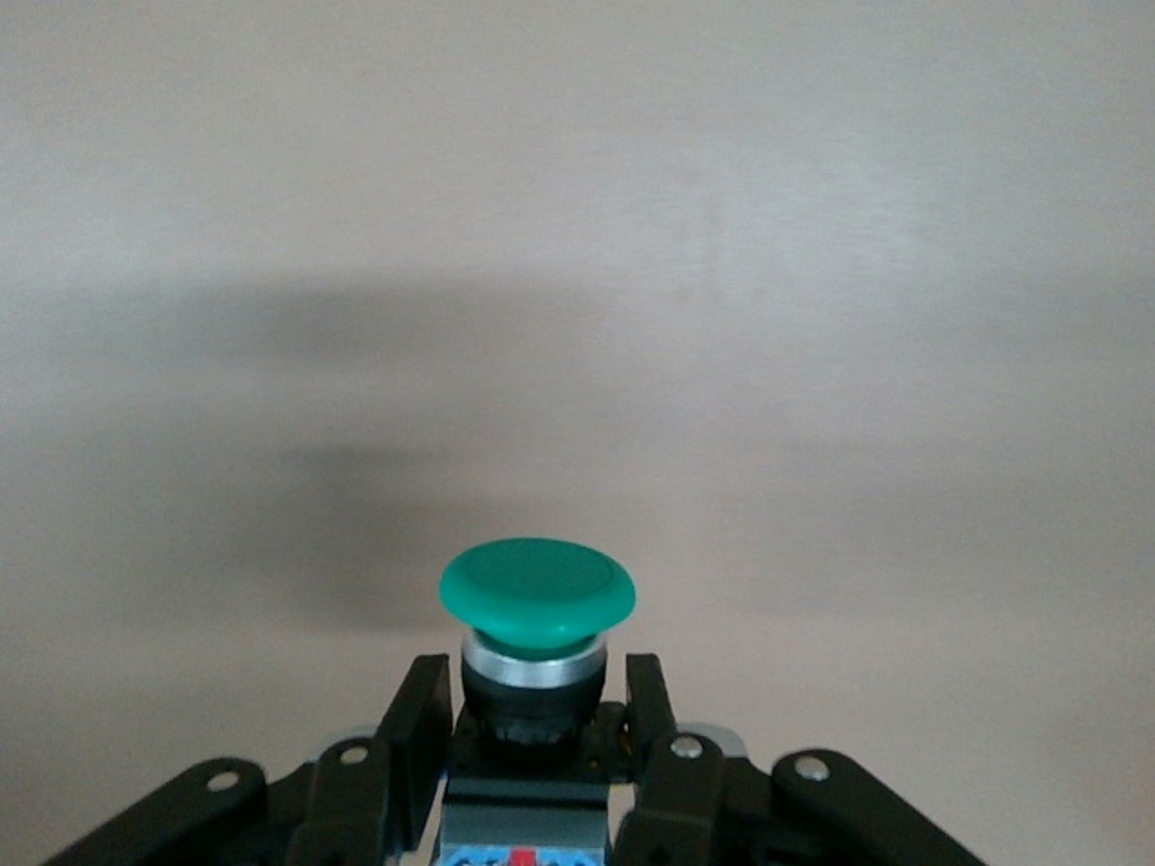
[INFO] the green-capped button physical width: 3.7 centimeters
